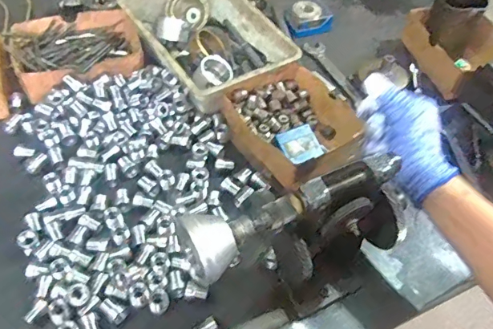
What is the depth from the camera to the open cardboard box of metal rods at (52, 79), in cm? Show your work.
Edges: (11, 67), (136, 28)
Real size across the line of sight ~ 18.9 cm
Size in pixels = sqrt((136 - 11)**2 + (67 - 28)**2) = 131 px
Focal length ~ 460 px
Distance = focal length * real size / size in pixels = 460 * 18.9 / 131 = 66.4 cm
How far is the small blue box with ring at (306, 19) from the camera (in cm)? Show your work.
Edges: (284, 19), (333, 19)
Real size across the line of sight ~ 8.3 cm
Size in pixels = 333 - 284 = 49 px
Distance = focal length * real size / size in pixels = 460 * 8.3 / 49 = 77.9 cm
